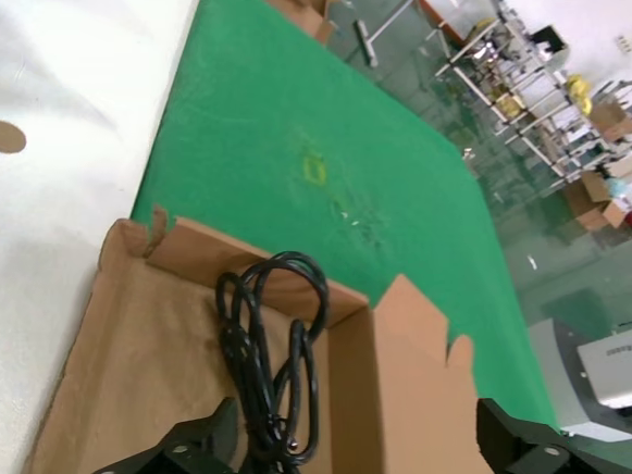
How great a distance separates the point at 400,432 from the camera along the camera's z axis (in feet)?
1.061

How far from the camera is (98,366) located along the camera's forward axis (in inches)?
9.54

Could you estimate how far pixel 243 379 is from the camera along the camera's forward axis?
283mm

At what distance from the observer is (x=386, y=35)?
372.3cm

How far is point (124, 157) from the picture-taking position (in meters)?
0.347

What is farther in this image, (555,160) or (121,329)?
(555,160)

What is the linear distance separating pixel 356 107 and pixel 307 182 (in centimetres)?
23.5

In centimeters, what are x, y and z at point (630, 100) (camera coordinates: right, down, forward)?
(376.6, -163.7, 497.3)

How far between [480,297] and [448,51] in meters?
4.855

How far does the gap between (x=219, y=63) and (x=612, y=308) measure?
4583 mm

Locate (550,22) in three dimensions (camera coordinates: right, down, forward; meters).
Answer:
(2.480, -2.269, 4.420)

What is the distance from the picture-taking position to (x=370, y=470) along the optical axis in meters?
0.294

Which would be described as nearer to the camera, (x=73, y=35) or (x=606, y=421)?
(x=73, y=35)

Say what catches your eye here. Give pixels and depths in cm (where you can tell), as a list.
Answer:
- box floor [118,361]: 25.8 cm
- cord [270,339]

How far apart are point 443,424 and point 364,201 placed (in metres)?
0.269

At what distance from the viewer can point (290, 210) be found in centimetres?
44.0

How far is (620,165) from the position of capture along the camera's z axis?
549.8 cm

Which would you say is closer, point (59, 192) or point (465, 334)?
point (59, 192)
